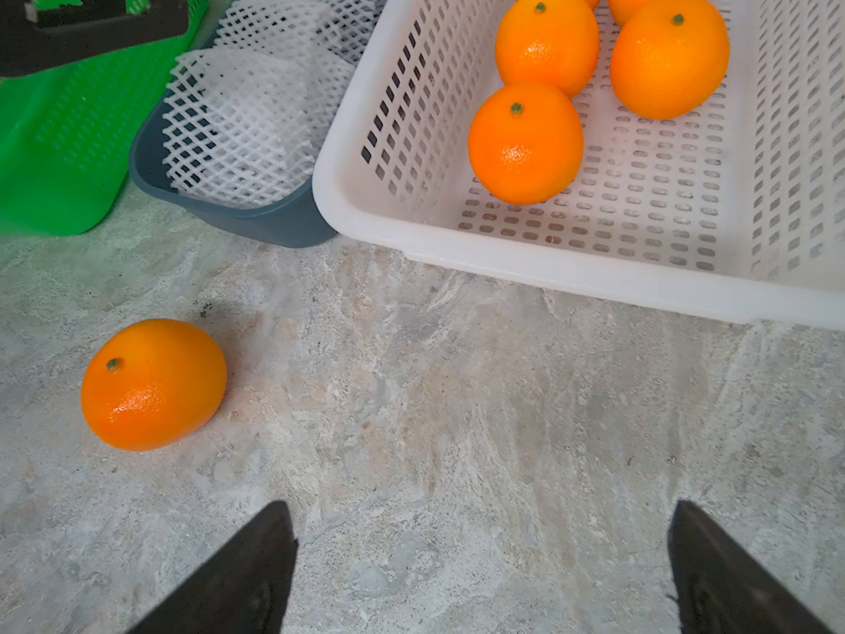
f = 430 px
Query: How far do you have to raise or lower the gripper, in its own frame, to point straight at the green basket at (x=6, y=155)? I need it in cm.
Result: Up by 2.9 centimeters
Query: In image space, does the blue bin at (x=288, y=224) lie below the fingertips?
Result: No
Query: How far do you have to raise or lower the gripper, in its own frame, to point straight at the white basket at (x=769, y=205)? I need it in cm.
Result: Up by 1.1 centimeters
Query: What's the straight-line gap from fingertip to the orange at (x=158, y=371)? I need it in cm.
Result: 24.5 centimeters
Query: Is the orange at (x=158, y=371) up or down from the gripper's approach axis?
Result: Down
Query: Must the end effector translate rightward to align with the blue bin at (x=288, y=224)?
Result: No
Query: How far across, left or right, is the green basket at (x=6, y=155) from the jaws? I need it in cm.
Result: Left by 31.8 centimeters
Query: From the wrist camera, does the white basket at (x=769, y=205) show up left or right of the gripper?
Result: Right
